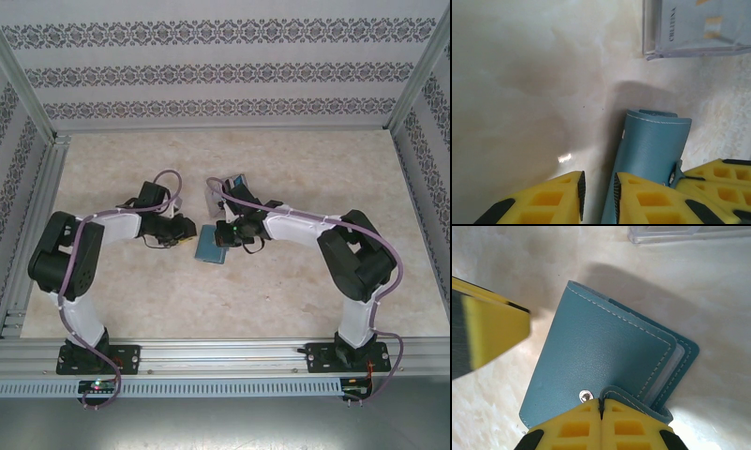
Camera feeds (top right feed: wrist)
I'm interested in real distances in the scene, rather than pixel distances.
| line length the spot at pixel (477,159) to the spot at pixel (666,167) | 11 cm |
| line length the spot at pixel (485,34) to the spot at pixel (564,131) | 5 cm |
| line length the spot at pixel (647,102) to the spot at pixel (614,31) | 6 cm |
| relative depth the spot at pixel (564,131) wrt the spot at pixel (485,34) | 3 cm |
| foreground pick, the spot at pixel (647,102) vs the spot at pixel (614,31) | the spot at pixel (614,31) |
